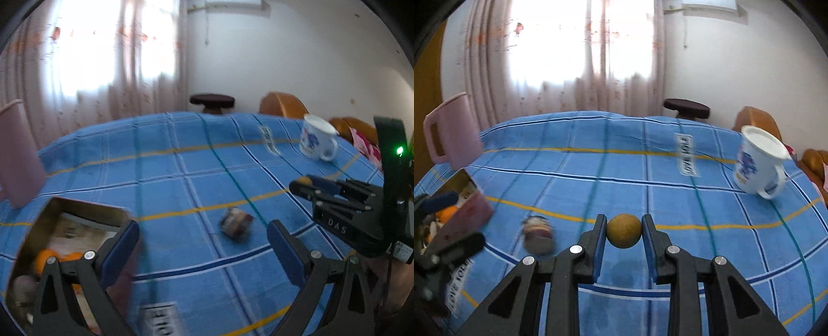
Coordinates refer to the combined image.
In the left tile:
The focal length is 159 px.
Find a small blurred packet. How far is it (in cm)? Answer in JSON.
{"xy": [236, 222], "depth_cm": 16.2}
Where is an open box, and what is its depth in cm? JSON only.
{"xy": [85, 206], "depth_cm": 15.1}
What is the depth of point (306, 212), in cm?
20.2
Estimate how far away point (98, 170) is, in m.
0.268
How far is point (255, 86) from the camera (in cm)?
198.1
